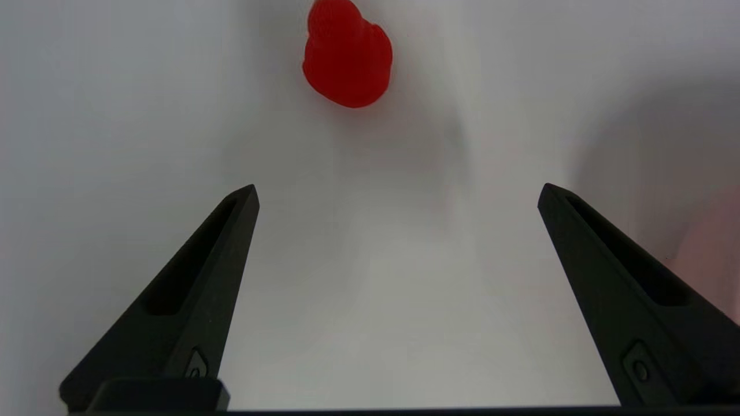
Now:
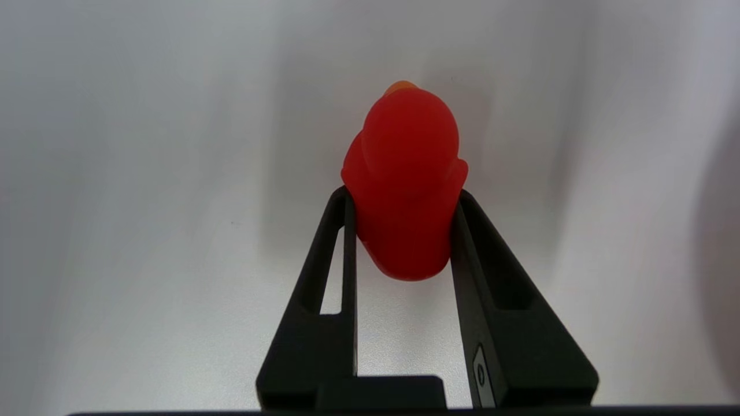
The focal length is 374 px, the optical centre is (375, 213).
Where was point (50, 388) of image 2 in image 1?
out of view
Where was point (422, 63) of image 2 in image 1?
[378, 228]
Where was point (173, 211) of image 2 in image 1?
[256, 387]
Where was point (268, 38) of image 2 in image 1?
[275, 252]
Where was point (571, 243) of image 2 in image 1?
[522, 303]
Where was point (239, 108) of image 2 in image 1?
[274, 303]
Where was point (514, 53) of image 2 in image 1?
[432, 198]
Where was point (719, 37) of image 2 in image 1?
[554, 137]
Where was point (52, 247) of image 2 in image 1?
out of view
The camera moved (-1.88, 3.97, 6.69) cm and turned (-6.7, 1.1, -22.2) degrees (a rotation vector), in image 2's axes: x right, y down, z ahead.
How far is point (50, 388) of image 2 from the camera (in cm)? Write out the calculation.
Same point in image 1: out of view, so can't triangulate
Depth by eye ≈ 14.4 cm
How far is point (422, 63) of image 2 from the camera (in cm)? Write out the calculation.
Same point in image 1: (378, 228)
Lens distortion: small
Corrected for the turn = (378, 228) rotated by (6.7, -1.1, 22.2) degrees = (373, 184)
Parallax in y = 184 − 63 = 121 px
Pixels from centre = 184 − 213 = -29 px
Depth = (focal length × move down − pixels from centre × move ahead) ÷ parallax = (374 × 3.97 − (-29) × 6.69) ÷ 121 = (1484.78 − (-194.01)) ÷ 121 = 1678.79 ÷ 121 = 13.9 cm
